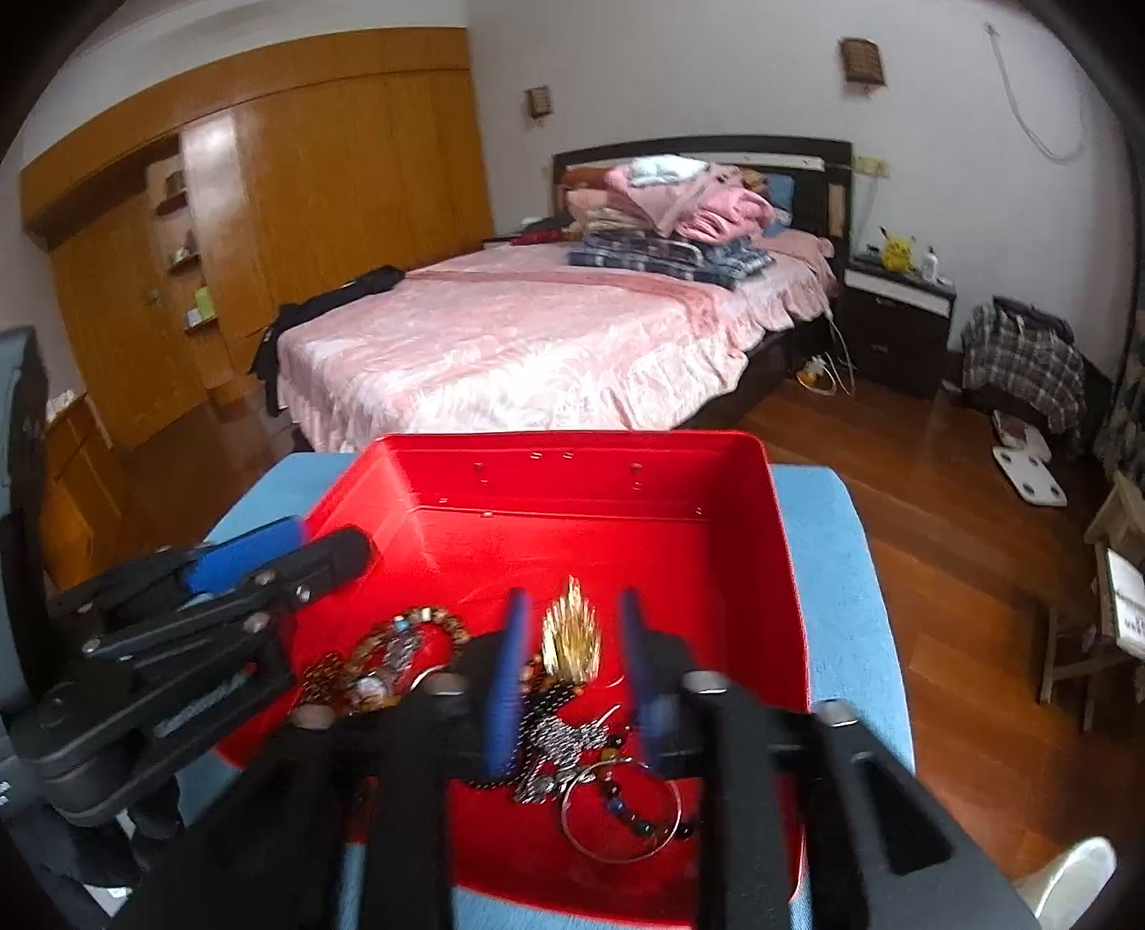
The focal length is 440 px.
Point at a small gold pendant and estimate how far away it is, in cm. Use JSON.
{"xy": [570, 634], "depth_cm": 12.5}
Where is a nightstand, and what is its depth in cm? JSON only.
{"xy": [892, 321], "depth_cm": 129.1}
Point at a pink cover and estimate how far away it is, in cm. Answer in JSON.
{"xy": [494, 340], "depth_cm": 77.4}
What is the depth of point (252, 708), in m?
0.069
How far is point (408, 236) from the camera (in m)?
2.786
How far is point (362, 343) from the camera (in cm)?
90.2
